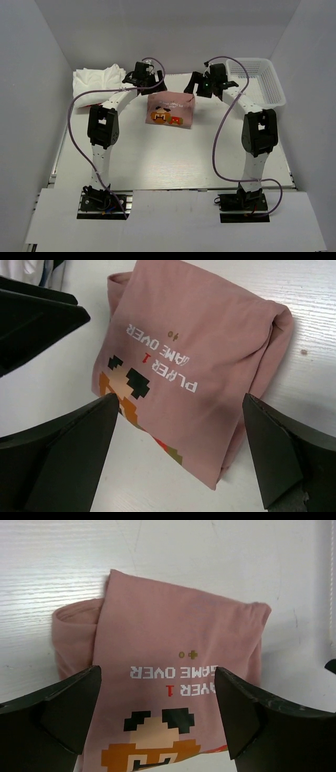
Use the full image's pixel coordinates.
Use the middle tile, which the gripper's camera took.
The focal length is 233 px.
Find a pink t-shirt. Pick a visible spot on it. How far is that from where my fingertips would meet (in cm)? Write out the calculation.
Where the fingertips would meet: at (180, 399), depth ≈ 14.9 cm
Pink t-shirt: at (196, 339), depth ≈ 26.0 cm
Ahead = object depth - fingertip depth = 26.0 - 14.9 = 11.1 cm
Right of the fingertips ≈ 1.3 cm
Down from the fingertips ≈ -5.3 cm
Distance = √(ahead² + right² + down²) = √(11.1² + 1.3² + (-5.3)²) = 12.4 cm
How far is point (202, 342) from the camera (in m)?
0.26
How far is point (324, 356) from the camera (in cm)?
22.2
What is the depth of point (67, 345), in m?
0.44
